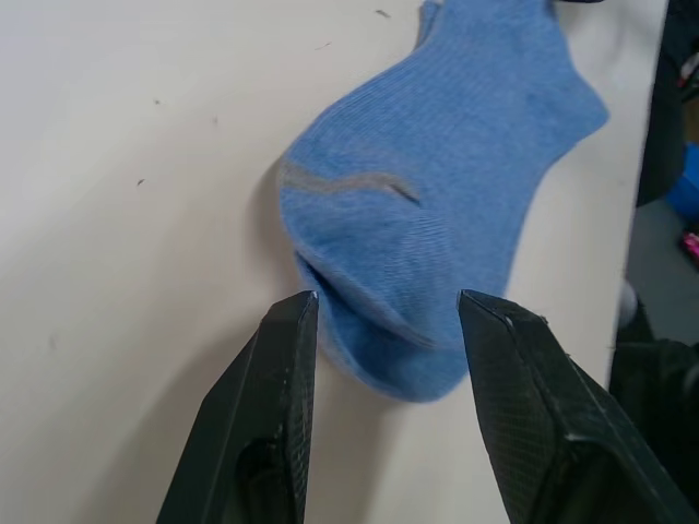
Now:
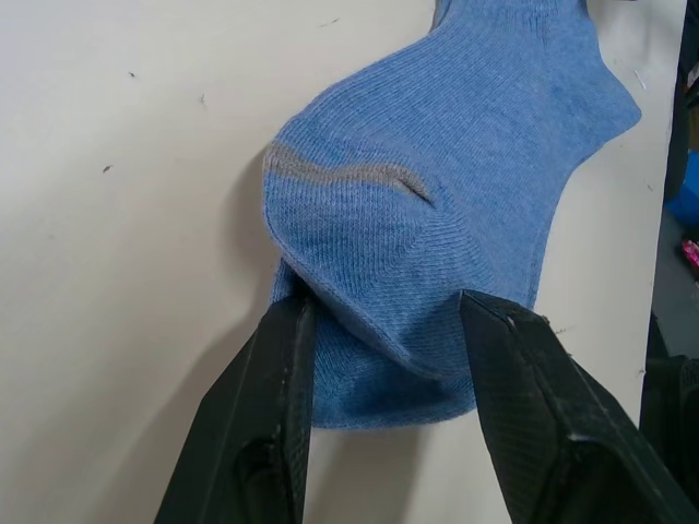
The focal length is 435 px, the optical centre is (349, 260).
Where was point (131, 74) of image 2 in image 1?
[156, 102]
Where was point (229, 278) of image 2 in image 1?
[245, 270]
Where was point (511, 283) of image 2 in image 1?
[489, 269]
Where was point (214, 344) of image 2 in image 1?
[234, 324]
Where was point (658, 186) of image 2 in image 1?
[630, 180]
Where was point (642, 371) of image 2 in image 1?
[612, 348]
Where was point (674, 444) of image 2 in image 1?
[655, 420]
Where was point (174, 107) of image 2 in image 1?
[192, 128]
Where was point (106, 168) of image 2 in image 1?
[140, 181]
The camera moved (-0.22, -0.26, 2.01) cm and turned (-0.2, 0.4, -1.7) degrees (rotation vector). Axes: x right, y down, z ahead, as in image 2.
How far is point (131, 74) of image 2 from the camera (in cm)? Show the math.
In image 1: (156, 102)
Lens distortion: small
Corrected for the turn = (156, 102) rotated by (0.2, -0.4, 1.7) degrees = (157, 94)
Shift in x = 157 - 131 = 26 px
Pixels from centre = 157 - 349 = -192 px
Depth = (focal length · move right - pixels from centre · move ahead) / shift = (435 · (-0.22) - (-192) · 2.01) / 26 = (-95.7 - (-385.92)) / 26 = 290.22 / 26 = 11.2 cm
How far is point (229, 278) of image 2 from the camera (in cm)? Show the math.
In image 1: (245, 270)
Lens distortion: small
Corrected for the turn = (245, 270) rotated by (0.2, -0.4, 1.7) degrees = (242, 265)
Shift in x = 242 - 229 = 13 px
Pixels from centre = 242 - 349 = -107 px
Depth = (focal length · move right - pixels from centre · move ahead) / shift = (435 · (-0.22) - (-107) · 2.01) / 13 = (-95.7 - (-215.07)) / 13 = 119.37 / 13 = 9.2 cm
